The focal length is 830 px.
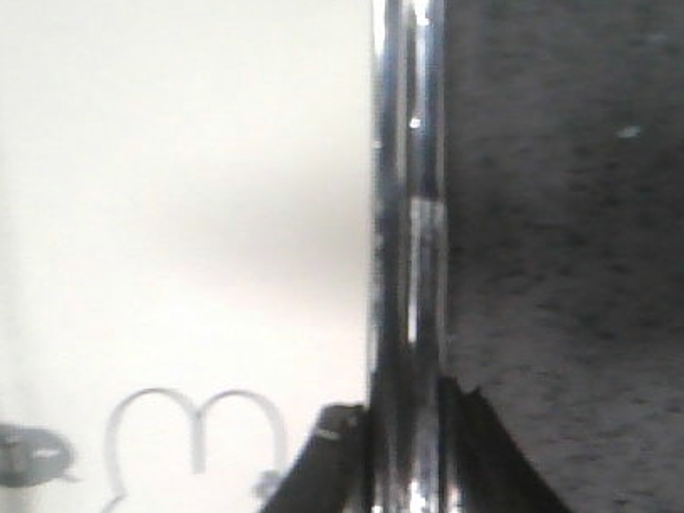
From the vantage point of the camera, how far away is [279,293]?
221mm

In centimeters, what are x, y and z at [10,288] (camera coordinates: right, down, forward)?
(-8.8, 0.8, 22.9)

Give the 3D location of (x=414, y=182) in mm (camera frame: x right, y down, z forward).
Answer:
(19, -19, 212)

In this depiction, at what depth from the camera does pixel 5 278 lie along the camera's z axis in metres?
0.229

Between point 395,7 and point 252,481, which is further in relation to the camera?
point 252,481

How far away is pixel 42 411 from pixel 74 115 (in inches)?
3.17

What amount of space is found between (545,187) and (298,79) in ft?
0.228

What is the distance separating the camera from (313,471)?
9.4 centimetres

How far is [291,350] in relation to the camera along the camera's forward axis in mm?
222

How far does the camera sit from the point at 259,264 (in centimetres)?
22.0

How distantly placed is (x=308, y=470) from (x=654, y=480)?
15.3 cm

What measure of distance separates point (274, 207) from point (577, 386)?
92 millimetres

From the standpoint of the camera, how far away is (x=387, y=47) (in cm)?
20.8

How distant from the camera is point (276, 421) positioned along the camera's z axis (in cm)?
22.5

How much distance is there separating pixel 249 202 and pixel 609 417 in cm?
11.0

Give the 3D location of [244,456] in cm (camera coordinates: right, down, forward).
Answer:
(-2.6, 5.4, 22.7)

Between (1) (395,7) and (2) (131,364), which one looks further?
(2) (131,364)

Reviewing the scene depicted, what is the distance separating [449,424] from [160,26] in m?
0.149

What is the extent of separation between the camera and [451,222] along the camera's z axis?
0.215 meters

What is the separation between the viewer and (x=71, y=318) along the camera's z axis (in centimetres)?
22.8
